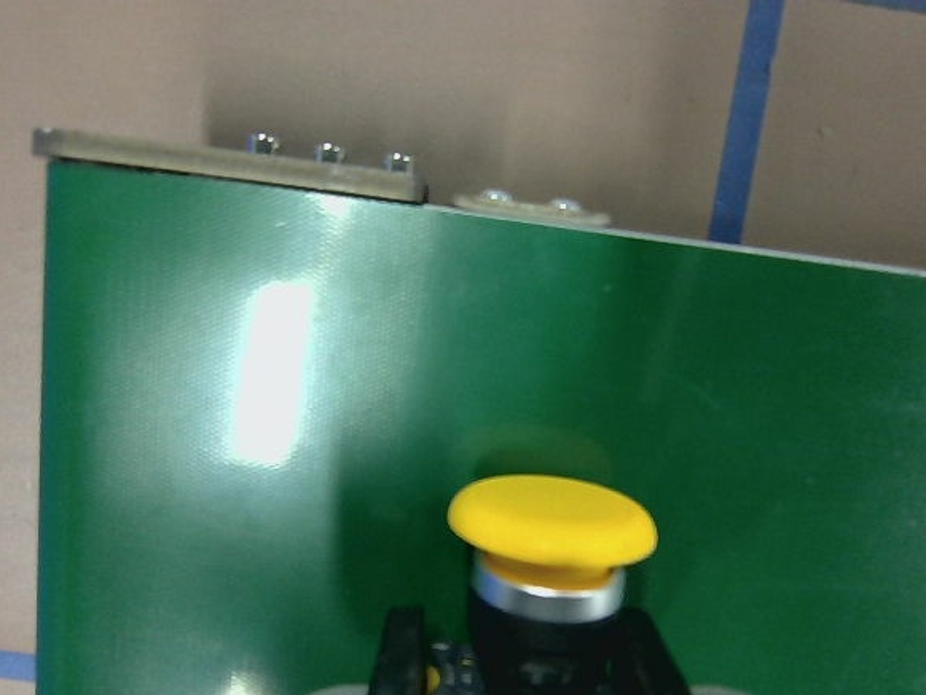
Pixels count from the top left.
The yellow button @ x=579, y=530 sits 4 centimetres from the gripper's fingertips.
